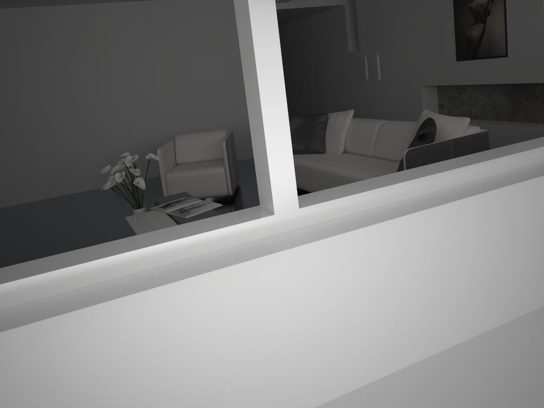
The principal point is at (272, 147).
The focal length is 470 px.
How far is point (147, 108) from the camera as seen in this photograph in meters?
6.72

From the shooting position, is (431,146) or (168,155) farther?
(168,155)

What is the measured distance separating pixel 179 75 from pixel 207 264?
5.94 metres

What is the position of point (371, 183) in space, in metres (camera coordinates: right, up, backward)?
(0.33, -0.12, -1.56)

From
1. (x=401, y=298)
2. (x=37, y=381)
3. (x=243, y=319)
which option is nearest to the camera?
(x=37, y=381)

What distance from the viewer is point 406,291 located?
78.7 inches

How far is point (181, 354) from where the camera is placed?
1618 mm

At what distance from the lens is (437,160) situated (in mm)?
3509

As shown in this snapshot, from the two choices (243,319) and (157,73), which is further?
(157,73)

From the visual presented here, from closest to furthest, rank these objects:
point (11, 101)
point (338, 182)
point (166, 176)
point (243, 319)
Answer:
point (243, 319) < point (338, 182) < point (166, 176) < point (11, 101)

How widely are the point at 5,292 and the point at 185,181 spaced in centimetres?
395

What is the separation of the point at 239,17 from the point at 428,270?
4.55 feet

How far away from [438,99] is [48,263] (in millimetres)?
6284

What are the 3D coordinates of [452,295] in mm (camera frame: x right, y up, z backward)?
(818, -668, -2114)

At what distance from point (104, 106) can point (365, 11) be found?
421 cm

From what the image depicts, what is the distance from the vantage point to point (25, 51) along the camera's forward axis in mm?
6030

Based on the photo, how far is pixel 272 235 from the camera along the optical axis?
1.36 m

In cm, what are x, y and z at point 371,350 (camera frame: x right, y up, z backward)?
(42, -85, -196)

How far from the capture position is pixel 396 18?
22.1ft

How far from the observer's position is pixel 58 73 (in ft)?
20.4

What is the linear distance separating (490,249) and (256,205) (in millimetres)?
2872

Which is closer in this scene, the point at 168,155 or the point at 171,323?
the point at 171,323

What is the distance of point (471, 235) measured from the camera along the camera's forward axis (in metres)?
2.12
